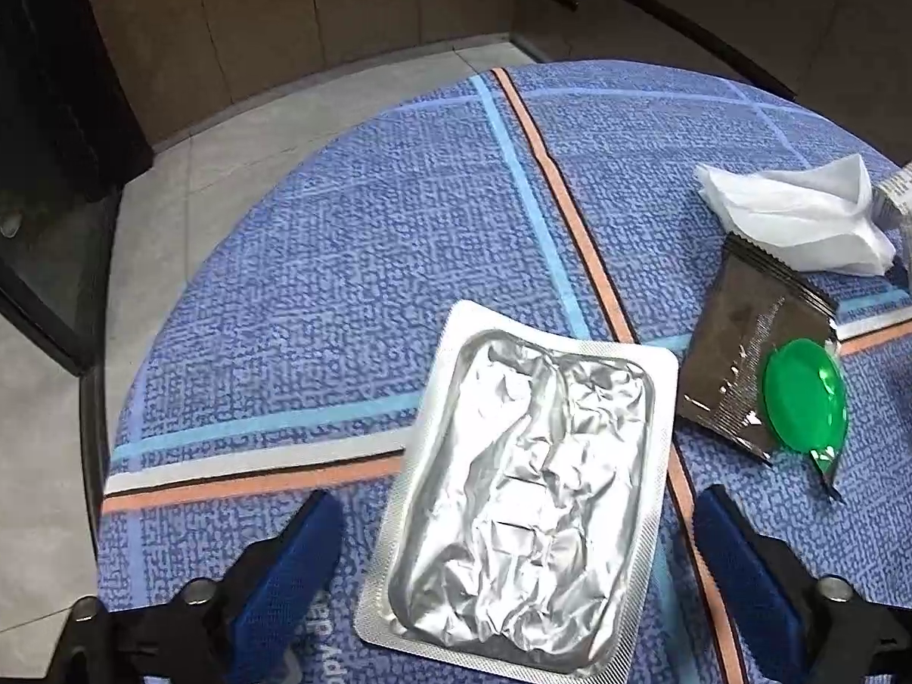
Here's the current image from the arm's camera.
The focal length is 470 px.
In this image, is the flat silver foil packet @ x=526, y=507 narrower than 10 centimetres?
Yes
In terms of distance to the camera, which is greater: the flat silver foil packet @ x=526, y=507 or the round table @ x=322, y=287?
The round table
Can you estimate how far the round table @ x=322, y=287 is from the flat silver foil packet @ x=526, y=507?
Around 9.9 centimetres
